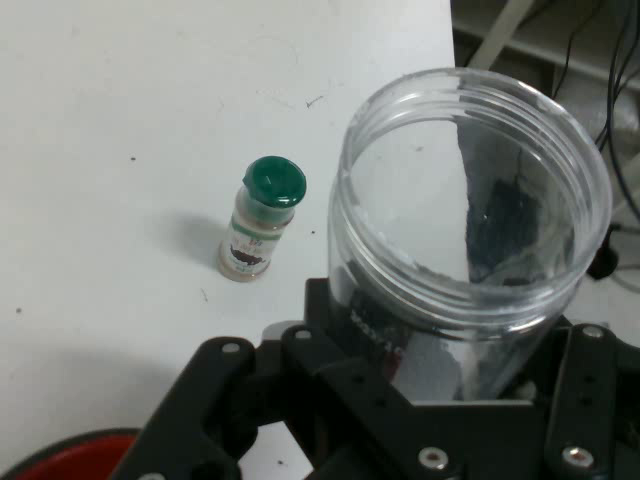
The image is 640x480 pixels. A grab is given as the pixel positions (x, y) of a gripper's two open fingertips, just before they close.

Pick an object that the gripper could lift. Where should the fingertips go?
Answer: [[219, 190], [310, 225]]

